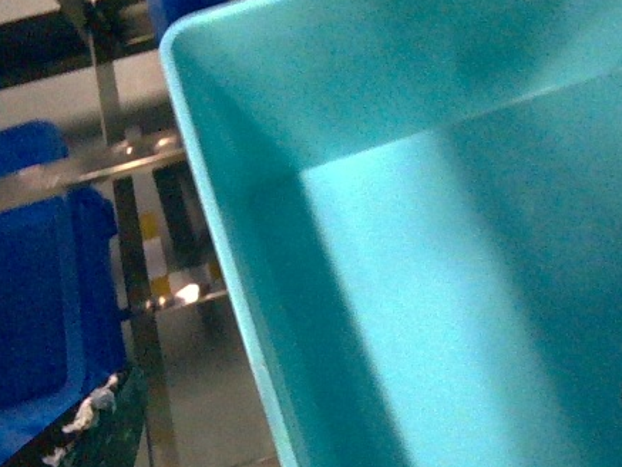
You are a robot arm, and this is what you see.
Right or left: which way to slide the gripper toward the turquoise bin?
Right
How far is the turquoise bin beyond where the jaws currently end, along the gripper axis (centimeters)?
19.6 centimeters
